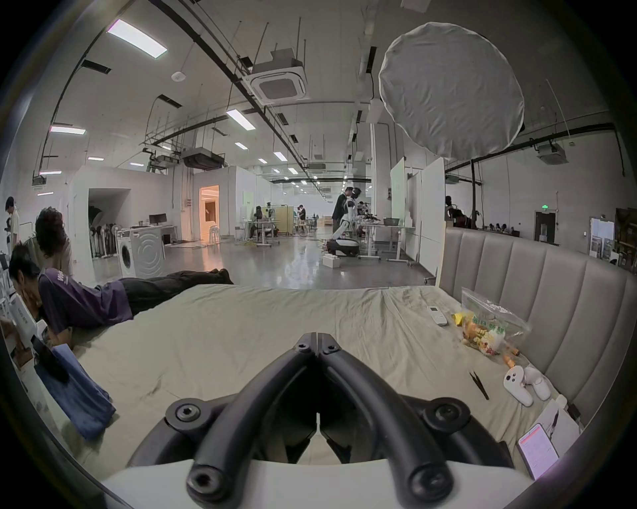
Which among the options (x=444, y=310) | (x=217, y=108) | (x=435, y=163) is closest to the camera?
(x=444, y=310)

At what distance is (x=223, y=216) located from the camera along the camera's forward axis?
6.624 meters

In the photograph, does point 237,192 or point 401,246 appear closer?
point 401,246

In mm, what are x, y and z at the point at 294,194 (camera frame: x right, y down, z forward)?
(-970, -2409, 7255)

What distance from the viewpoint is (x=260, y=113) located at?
370.5cm

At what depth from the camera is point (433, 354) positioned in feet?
1.462

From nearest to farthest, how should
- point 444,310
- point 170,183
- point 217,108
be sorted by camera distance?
point 444,310 < point 217,108 < point 170,183

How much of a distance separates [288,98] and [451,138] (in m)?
3.436

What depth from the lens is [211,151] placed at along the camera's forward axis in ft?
18.324

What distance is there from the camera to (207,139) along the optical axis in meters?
5.546

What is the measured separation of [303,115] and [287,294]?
7018mm

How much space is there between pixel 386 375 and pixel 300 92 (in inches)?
159.81

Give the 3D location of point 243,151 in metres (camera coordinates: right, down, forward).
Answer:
(-3.177, -4.378, 6.812)

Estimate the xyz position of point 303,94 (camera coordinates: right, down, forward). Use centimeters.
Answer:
(-29.6, -303.9, 270.6)

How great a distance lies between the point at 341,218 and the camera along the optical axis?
14.192 ft

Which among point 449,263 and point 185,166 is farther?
point 185,166

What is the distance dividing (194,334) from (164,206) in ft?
26.158

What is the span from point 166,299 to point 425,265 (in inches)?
134.71

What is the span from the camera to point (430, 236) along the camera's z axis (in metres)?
2.690

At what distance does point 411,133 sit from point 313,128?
6739mm

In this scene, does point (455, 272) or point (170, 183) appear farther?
point (170, 183)

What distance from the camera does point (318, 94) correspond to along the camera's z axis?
4.448 meters

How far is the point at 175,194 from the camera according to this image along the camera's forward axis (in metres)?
5.777
